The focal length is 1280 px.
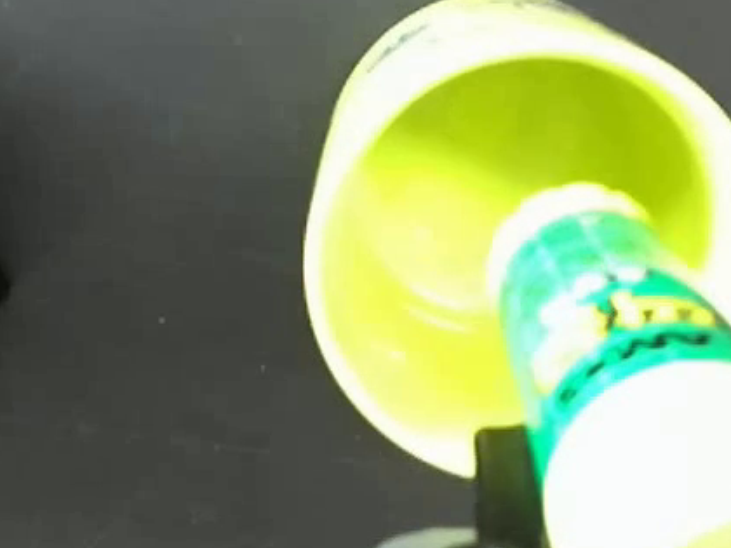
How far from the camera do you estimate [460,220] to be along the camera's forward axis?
0.274 m

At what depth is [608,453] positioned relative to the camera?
13.0 centimetres

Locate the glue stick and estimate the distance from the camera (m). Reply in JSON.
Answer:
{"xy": [636, 322], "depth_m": 0.151}

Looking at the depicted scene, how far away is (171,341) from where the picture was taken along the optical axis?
346 mm

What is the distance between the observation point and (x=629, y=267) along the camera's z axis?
0.553ft

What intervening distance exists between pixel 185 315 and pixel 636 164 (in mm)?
137

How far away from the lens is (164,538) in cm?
36.3

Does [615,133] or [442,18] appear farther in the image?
[442,18]

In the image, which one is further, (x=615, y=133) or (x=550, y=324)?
(x=615, y=133)

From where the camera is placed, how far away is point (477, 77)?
0.273 meters

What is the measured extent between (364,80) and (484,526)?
150 mm

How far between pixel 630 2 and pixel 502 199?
77mm

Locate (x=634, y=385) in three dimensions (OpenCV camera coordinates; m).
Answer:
(0.029, 0.012, 0.138)

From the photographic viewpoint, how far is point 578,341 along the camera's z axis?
15.3 cm

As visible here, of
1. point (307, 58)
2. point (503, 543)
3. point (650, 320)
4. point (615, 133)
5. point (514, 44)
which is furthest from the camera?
point (307, 58)

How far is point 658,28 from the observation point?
0.322 metres

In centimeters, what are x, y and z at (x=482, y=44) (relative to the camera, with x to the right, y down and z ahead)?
(2.1, -4.0, 22.6)

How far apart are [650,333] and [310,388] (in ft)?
0.688
